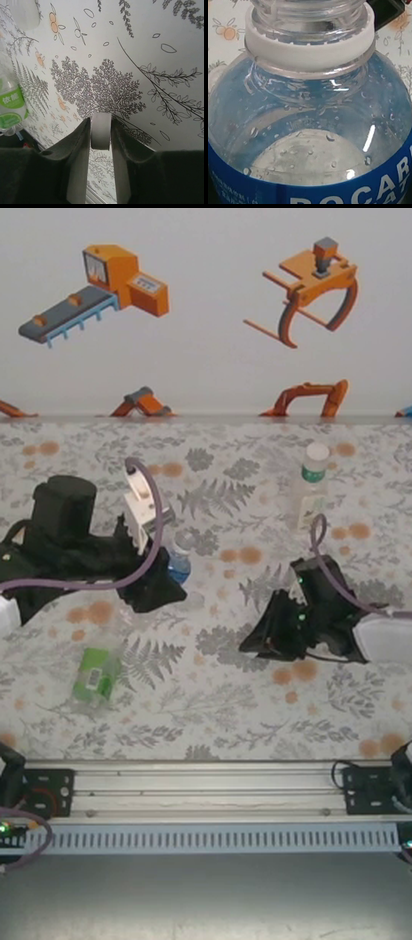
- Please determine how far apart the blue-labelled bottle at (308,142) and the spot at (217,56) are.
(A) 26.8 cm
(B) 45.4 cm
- (A)
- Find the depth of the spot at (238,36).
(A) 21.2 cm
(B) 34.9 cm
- (B)
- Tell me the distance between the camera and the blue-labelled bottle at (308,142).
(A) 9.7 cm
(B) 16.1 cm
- (A)
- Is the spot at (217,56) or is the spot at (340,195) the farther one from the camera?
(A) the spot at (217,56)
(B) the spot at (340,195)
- (A)
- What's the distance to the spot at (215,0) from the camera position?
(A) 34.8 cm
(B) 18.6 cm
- (A)
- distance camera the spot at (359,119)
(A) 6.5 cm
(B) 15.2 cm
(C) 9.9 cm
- (C)
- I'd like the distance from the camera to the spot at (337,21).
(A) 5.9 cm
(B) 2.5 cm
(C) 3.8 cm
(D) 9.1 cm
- (D)
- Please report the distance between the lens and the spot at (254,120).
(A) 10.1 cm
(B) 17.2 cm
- (A)
